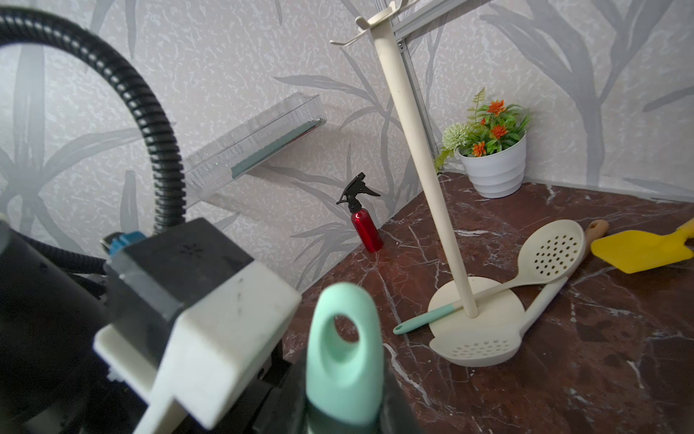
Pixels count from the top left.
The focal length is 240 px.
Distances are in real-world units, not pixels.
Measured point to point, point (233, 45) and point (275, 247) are 0.46 meters apart.
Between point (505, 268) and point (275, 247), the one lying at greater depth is point (275, 247).
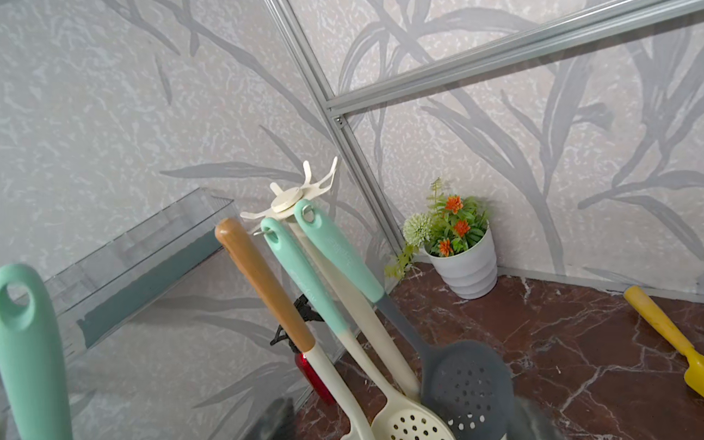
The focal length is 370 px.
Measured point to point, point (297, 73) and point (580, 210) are 0.59 meters apart.
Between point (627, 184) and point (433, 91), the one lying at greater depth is point (433, 91).
